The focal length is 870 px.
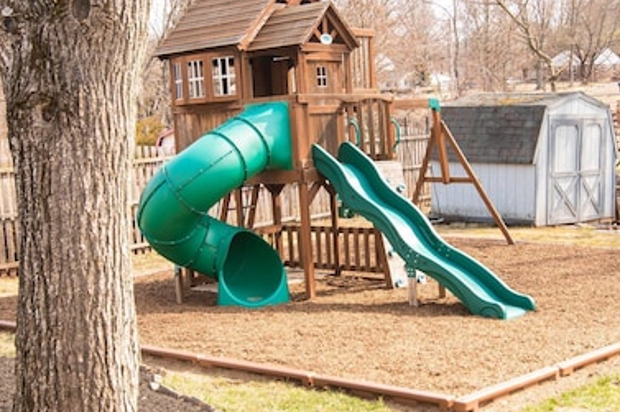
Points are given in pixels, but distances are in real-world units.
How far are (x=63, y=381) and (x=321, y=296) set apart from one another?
7.67 m

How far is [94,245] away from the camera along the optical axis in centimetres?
466

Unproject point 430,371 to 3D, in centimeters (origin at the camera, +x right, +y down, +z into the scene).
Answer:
(112, 154, 797)

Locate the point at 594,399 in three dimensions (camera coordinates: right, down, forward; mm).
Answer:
(2410, 1646, 7171)

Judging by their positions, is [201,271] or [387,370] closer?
[387,370]

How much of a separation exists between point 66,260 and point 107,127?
73 centimetres

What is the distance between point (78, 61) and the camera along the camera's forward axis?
14.9ft

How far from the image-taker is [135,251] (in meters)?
17.4

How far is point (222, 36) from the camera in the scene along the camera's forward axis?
12.8m

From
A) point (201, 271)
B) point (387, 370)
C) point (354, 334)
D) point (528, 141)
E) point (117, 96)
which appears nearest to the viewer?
point (117, 96)

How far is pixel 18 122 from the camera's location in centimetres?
466

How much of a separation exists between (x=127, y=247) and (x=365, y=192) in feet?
23.4

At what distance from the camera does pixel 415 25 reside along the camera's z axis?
176ft

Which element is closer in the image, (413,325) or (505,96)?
(413,325)

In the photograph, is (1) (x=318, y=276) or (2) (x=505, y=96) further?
(2) (x=505, y=96)

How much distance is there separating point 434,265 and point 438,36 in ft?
156

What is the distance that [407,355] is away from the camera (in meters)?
8.63

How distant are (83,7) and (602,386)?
17.9 ft

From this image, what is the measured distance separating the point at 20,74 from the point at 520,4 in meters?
30.6

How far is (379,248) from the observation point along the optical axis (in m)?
12.8

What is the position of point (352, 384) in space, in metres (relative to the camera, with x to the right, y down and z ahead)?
(0.38, 1.59, 7.67)

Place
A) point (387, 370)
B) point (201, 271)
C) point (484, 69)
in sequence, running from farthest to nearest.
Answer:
point (484, 69) → point (201, 271) → point (387, 370)

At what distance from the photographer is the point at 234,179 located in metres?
11.3
